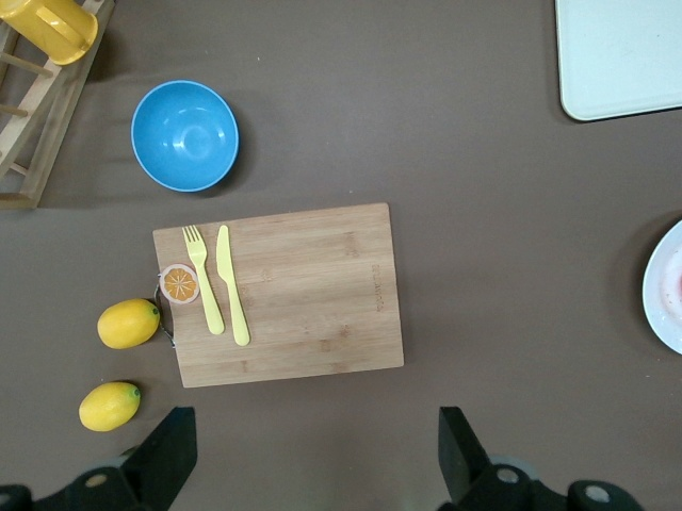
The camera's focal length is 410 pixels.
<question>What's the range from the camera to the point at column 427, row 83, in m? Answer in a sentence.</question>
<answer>The point at column 427, row 83 sits 0.547 metres from the camera.</answer>
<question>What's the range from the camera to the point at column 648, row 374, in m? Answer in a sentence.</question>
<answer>The point at column 648, row 374 sits 0.608 metres from the camera.</answer>
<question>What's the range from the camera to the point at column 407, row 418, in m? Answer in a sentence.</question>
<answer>The point at column 407, row 418 sits 0.624 metres from the camera.</answer>
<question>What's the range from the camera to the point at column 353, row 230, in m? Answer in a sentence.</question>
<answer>The point at column 353, row 230 sits 0.568 metres from the camera.</answer>
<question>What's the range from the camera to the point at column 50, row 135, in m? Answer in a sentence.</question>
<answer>The point at column 50, row 135 sits 0.545 metres from the camera.</answer>
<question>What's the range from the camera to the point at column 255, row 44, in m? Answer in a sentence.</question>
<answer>The point at column 255, row 44 sits 0.542 metres from the camera.</answer>
